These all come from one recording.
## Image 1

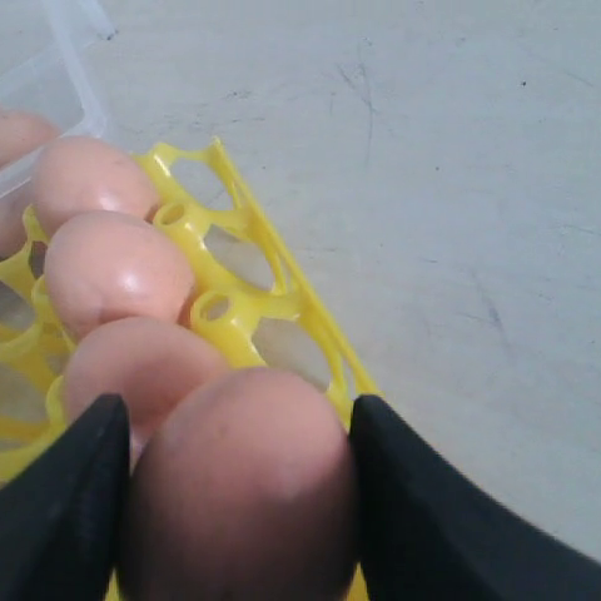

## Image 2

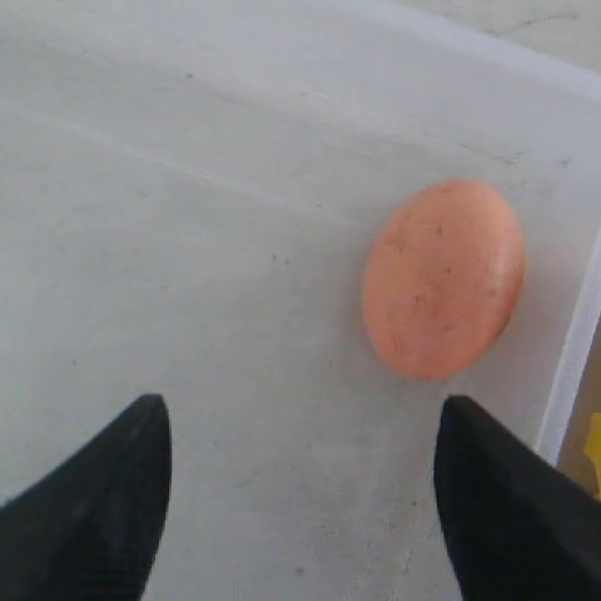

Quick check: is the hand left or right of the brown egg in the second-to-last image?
Right
